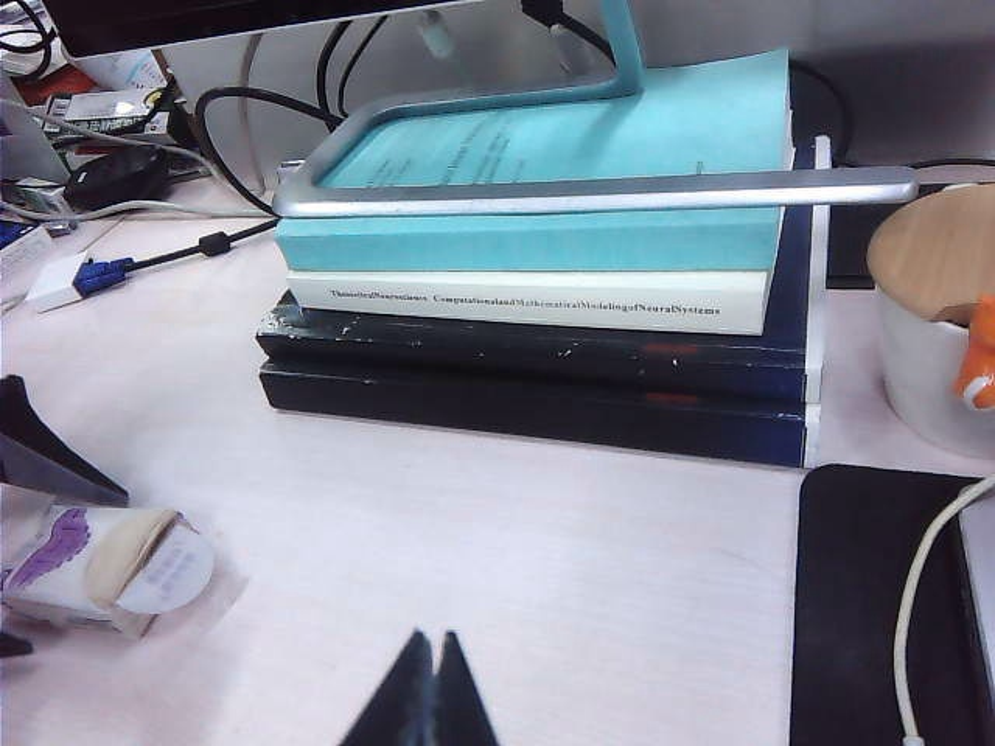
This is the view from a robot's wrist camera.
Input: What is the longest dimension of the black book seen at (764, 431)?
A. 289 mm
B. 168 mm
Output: A
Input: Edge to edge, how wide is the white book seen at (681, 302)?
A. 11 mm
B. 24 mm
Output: B
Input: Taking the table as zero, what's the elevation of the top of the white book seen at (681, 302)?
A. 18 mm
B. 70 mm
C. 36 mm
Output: B
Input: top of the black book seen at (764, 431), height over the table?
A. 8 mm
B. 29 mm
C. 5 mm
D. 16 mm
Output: B
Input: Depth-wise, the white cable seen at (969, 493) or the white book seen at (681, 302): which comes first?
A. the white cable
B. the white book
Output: A
